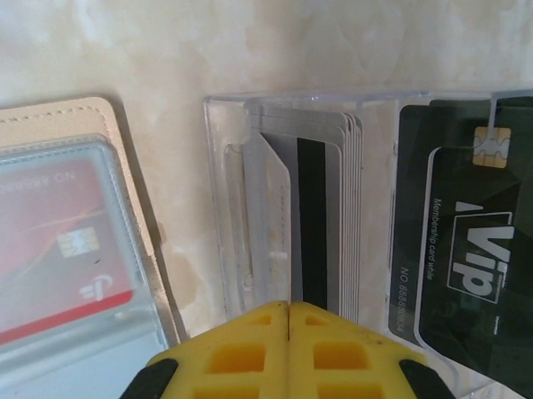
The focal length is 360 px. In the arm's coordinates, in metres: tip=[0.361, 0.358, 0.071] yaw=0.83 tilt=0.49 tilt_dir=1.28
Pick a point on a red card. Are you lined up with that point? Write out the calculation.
Red card: pixel (54, 238)
Where the gripper would land: (225, 240)
Offset right in the picture ≈ -0.058 m
Offset up in the picture ≈ 0.013 m
Picture right, in the arm's axes = (cos(yaw), sin(yaw)) = (cos(0.83), sin(0.83)) = (0.675, 0.738)
Picture up, in the arm's axes = (-sin(yaw), cos(yaw)) = (-0.738, 0.675)
Move = offset right * picture right + offset up * picture up = -0.058 * (0.675, 0.738) + 0.013 * (-0.738, 0.675) = (-0.049, -0.034) m
Target = tip + move = (0.361, 0.358) + (-0.049, -0.034) = (0.312, 0.324) m
Distance to move = sqrt((-0.049)^2 + (-0.034)^2) = 0.060 m
Lined up (within 0.02 m)? 0.060 >= 0.02, so no
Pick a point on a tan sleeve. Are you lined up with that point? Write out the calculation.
Tan sleeve: pixel (62, 116)
Where the gripper would land: (225, 240)
Offset right in the picture ≈ -0.050 m
Offset up in the picture ≈ 0.052 m
Picture right, in the arm's axes = (cos(yaw), sin(yaw)) = (cos(0.83), sin(0.83)) = (0.675, 0.738)
Picture up, in the arm's axes = (-sin(yaw), cos(yaw)) = (-0.738, 0.675)
Move = offset right * picture right + offset up * picture up = -0.050 * (0.675, 0.738) + 0.052 * (-0.738, 0.675) = (-0.072, -0.002) m
Target = tip + move = (0.361, 0.358) + (-0.072, -0.002) = (0.289, 0.356) m
Distance to move = sqrt((-0.072)^2 + (-0.002)^2) = 0.072 m
Lined up (within 0.02 m)? 0.072 >= 0.02, so no
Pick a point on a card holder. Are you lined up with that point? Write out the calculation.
Card holder: pixel (226, 202)
Where the gripper would land: (225, 240)
Offset right in the picture ≈ 0.001 m
Offset up in the picture ≈ 0.016 m
Picture right, in the arm's axes = (cos(yaw), sin(yaw)) = (cos(0.83), sin(0.83)) = (0.675, 0.738)
Picture up, in the arm's axes = (-sin(yaw), cos(yaw)) = (-0.738, 0.675)
Move = offset right * picture right + offset up * picture up = 0.001 * (0.675, 0.738) + 0.016 * (-0.738, 0.675) = (-0.011, 0.012) m
Target = tip + move = (0.361, 0.358) + (-0.011, 0.012) = (0.350, 0.370) m
Distance to move = sqrt((-0.011)^2 + 0.012^2) = 0.016 m
Lined up (within 0.02 m)? 0.016 < 0.02, so yes
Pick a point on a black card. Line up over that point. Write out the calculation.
Black card: pixel (484, 238)
Where the gripper would land: (225, 240)
Offset right in the picture ≈ 0.058 m
Offset up in the picture ≈ 0.017 m
Picture right, in the arm's axes = (cos(yaw), sin(yaw)) = (cos(0.83), sin(0.83)) = (0.675, 0.738)
Picture up, in the arm's axes = (-sin(yaw), cos(yaw)) = (-0.738, 0.675)
Move = offset right * picture right + offset up * picture up = 0.058 * (0.675, 0.738) + 0.017 * (-0.738, 0.675) = (0.027, 0.054) m
Target = tip + move = (0.361, 0.358) + (0.027, 0.054) = (0.388, 0.412) m
Distance to move = sqrt(0.027^2 + 0.054^2) = 0.060 m
Lined up before the move (within 0.02 m)? 0.060 >= 0.02, so no
